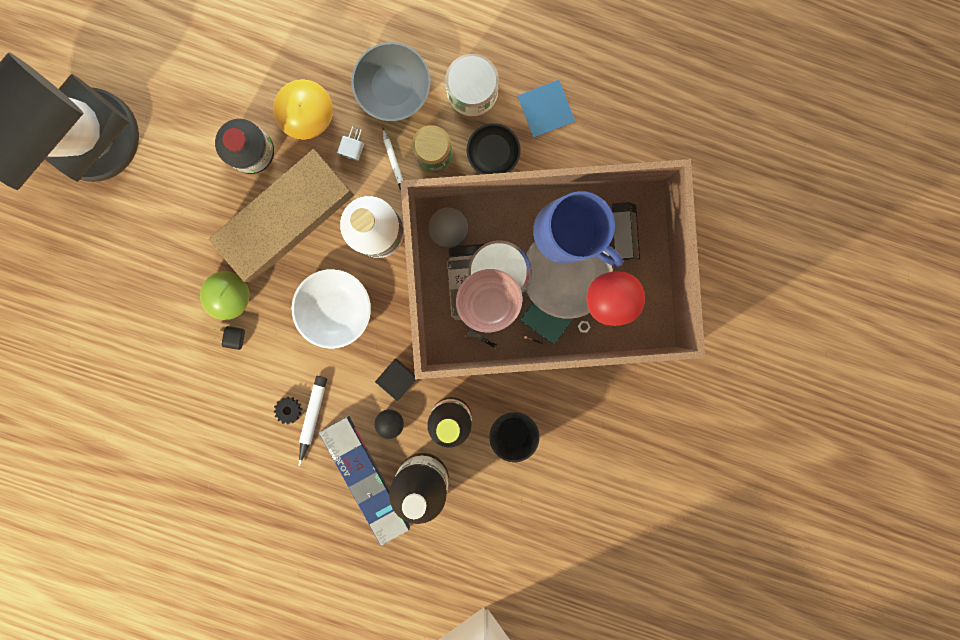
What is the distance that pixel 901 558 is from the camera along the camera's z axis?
2156mm

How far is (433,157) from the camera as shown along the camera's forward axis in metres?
2.015

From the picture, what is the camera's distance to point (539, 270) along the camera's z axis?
6.816 feet

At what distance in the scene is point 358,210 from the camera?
184.9 cm

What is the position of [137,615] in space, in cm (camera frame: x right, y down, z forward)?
(-49.9, 43.0, 215.6)

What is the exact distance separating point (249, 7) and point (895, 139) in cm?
95.7

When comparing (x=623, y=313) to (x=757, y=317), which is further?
(x=757, y=317)

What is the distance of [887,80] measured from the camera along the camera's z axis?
2148 millimetres

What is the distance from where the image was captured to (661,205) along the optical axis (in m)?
2.147

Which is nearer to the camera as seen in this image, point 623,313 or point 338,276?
point 623,313

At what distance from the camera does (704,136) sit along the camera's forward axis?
214.9 centimetres

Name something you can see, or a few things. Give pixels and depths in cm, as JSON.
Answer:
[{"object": "bowl", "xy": [331, 308], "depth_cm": 214.7}, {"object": "bottle", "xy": [419, 488], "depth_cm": 191.7}]

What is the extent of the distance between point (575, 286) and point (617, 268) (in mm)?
100

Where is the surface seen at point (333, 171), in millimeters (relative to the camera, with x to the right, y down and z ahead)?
(-207, -210, 2092)

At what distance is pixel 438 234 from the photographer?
82.55 inches

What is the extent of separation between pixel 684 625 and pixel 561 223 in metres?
0.622

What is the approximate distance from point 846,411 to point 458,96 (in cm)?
72.4
